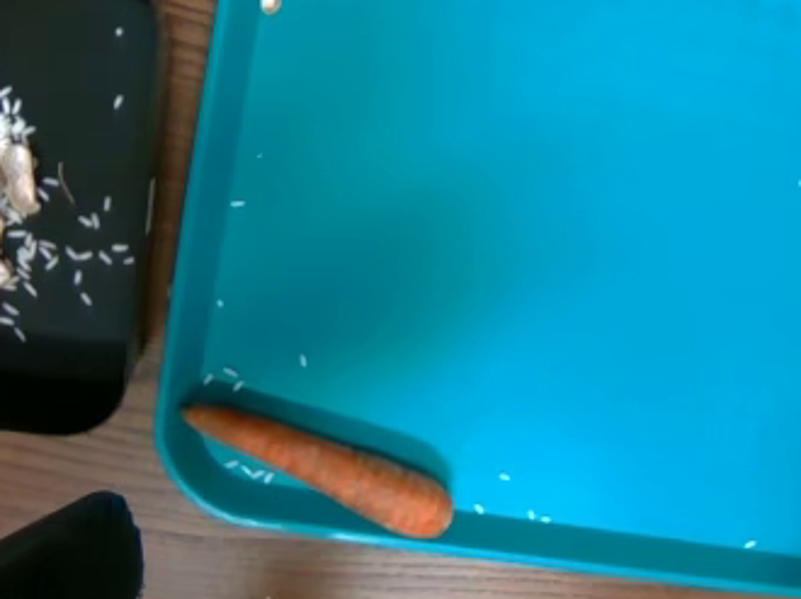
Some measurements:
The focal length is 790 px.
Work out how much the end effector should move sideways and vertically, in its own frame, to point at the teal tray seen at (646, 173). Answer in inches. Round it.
2 in right / 2 in down
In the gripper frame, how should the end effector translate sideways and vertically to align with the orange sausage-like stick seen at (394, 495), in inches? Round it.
2 in left / 7 in down
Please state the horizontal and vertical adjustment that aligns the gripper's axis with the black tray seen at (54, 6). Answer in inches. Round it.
7 in left / 1 in up
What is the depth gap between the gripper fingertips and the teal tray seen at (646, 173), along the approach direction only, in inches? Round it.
11 in
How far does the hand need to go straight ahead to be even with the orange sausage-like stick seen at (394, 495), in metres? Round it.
0.20 m
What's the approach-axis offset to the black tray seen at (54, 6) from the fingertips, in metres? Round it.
0.26 m
